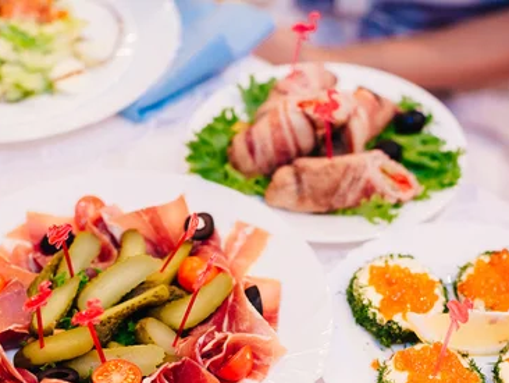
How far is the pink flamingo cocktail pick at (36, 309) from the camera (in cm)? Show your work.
Edges: (49, 282), (40, 347)
Real size ≈ 3.8 cm
Size in pixels = √((49 − 40)² + (347 − 282)²) = 66 px
Focal length ≈ 1320 px
Distance = focal length × real size / size in pixels = 1320 × 3.8 / 66 = 76.0 cm
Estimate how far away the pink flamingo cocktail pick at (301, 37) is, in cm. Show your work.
Edges: (320, 14), (291, 68)
Real size ≈ 4.3 cm
Size in pixels = √((320 − 291)² + (68 − 14)²) = 61 px
Distance = focal length × real size / size in pixels = 1320 × 4.3 / 61 = 93.0 cm
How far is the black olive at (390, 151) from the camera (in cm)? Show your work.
Edges: (375, 142), (401, 159)
Real size ≈ 2.2 cm
Size in pixels = √((401 − 375)² + (159 − 142)²) = 31 px
Distance = focal length × real size / size in pixels = 1320 × 2.2 / 31 = 93.7 cm
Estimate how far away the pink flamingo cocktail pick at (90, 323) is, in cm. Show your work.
Edges: (74, 314), (106, 360)
Real size ≈ 3.2 cm
Size in pixels = √((106 − 74)² + (360 − 314)²) = 56 px
Distance = focal length × real size / size in pixels = 1320 × 3.2 / 56 = 75.4 cm
